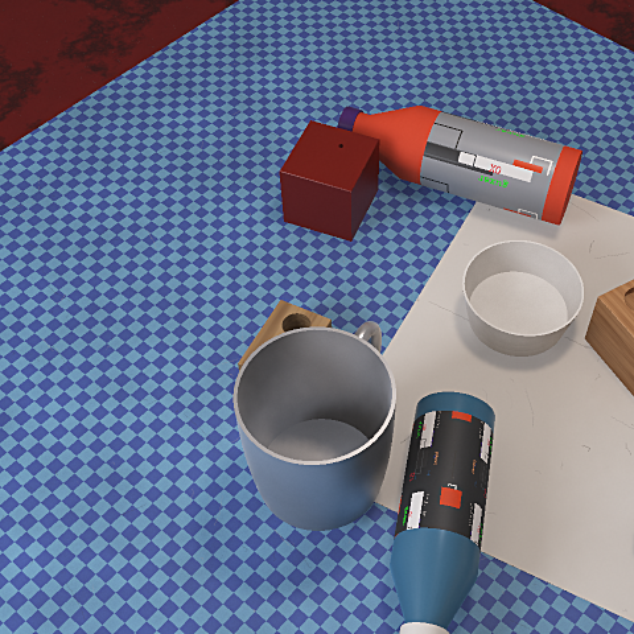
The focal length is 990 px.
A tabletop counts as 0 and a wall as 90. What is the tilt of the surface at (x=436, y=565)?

24°

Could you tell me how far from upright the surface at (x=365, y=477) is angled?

2°

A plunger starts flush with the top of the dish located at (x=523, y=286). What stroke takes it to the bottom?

3 cm

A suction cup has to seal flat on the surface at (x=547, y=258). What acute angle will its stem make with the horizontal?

11°

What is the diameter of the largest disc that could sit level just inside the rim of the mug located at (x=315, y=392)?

9 cm

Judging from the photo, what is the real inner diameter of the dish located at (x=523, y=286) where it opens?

9 cm

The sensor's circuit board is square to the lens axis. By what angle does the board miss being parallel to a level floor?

36°

